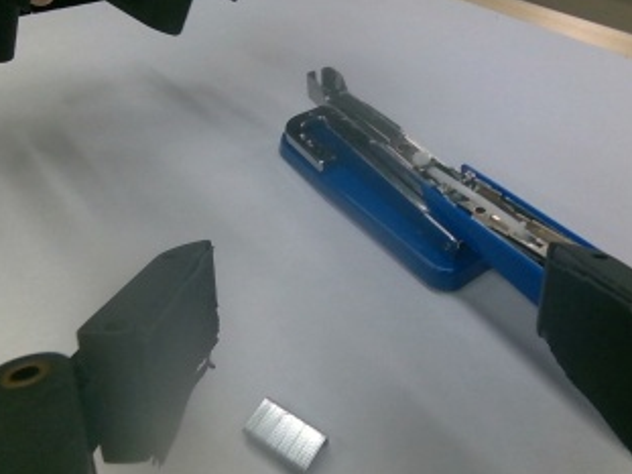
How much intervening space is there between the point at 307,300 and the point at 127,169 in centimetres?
13.8

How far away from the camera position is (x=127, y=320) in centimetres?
6.9

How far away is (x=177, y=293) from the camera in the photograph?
0.08 m

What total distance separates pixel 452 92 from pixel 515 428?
21.9 cm

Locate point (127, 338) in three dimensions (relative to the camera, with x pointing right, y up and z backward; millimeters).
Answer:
(-27, -15, -66)

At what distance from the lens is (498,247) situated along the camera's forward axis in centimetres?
15.3

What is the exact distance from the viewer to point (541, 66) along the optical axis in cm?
30.7

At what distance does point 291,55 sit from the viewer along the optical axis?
0.34 meters

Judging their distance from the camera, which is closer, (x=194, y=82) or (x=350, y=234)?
(x=350, y=234)

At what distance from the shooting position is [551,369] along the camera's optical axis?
151 mm

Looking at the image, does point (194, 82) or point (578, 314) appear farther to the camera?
point (194, 82)

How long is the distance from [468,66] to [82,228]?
0.888 feet

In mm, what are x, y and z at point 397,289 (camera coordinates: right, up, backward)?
(33, -22, -179)

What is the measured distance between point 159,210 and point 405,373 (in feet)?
0.47

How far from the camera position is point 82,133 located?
27.9 centimetres

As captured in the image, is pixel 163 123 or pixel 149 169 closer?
pixel 149 169

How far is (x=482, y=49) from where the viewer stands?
33.0 cm

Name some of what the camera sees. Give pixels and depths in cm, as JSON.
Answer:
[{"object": "stapler", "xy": [395, 198], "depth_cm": 19.4}]
